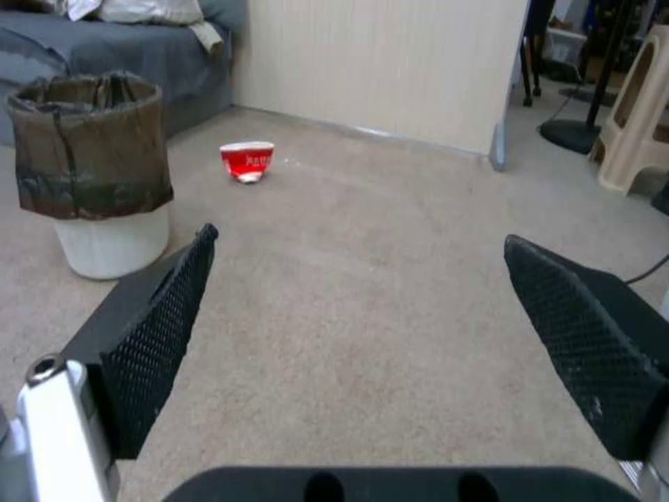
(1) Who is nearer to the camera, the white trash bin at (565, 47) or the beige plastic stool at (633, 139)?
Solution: the beige plastic stool
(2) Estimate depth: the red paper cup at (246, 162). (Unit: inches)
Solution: ~39.9 inches
